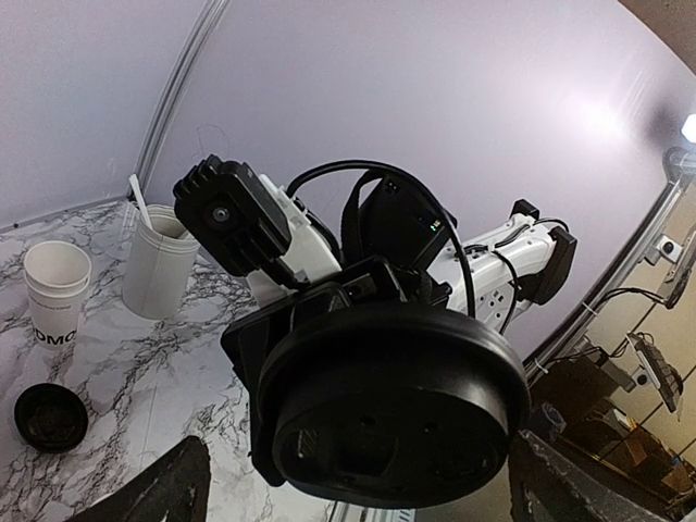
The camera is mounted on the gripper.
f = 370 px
Is point (46, 258) further away from the camera than point (410, 463)?
Answer: yes
How far from point (410, 463) is the round black lid near (51, 419), in cm? Tell me briefly.
Answer: Close to 42.9 cm.
Point (409, 135) and point (556, 412): distance, in cm? Tell me briefly.
Answer: The distance is about 255.8 cm.
Depth to point (545, 337), please. (in cm) Tell me briefly.
Answer: Looks like 70.9 cm.
Is point (140, 348) nearer the camera than the round black lid near (51, 419) is?
Answer: no
Tell me the distance from the camera to point (404, 28). (in cm) Tell me briefly.
Answer: Roughly 59.4 cm.
Which of these is closer to the viewer: point (409, 135) or point (556, 412)? Tell me briefly.
Answer: Point (409, 135) is nearer the lens.
Please estimate how far point (140, 348) lies from point (46, 258). (in cm) Tell me briefly.
Answer: I get 19.4 cm.
